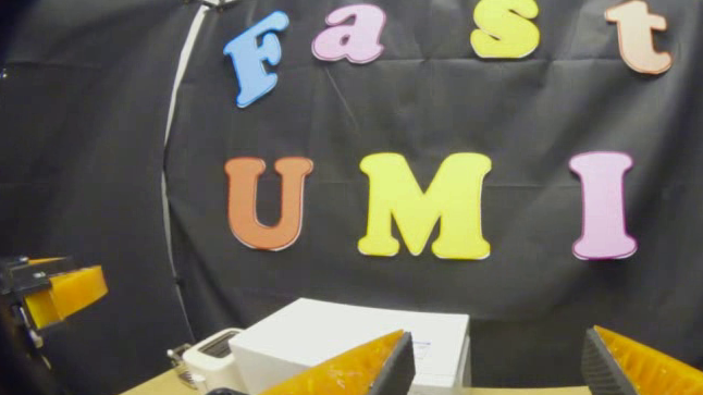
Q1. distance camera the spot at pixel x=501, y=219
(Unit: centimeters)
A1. 80.8 cm

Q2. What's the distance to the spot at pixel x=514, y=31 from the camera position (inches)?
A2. 31.3 in

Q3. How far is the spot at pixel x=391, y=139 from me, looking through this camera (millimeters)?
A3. 943 mm

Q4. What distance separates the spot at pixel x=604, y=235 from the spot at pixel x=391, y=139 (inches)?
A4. 24.9 in

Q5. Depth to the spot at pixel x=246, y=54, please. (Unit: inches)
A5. 44.3 in

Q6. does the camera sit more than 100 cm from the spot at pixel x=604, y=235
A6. no

